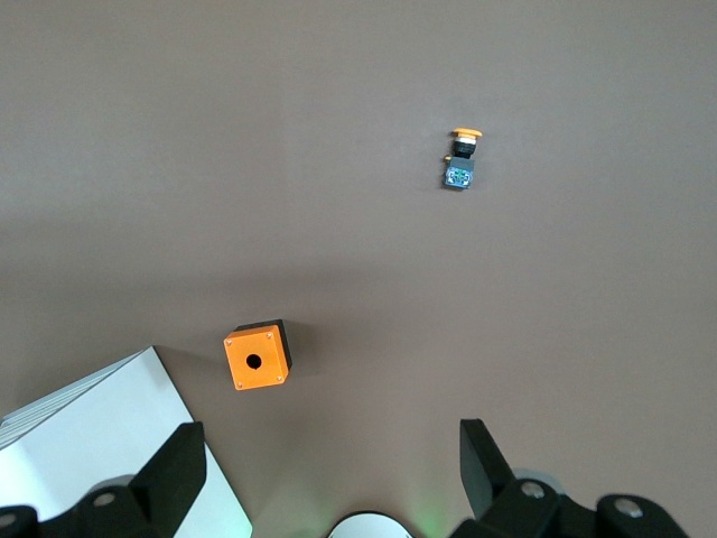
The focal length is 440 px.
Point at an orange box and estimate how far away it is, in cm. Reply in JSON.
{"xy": [258, 346], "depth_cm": 60.3}
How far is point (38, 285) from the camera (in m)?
0.67
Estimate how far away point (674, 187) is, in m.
0.60
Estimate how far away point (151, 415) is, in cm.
59.9
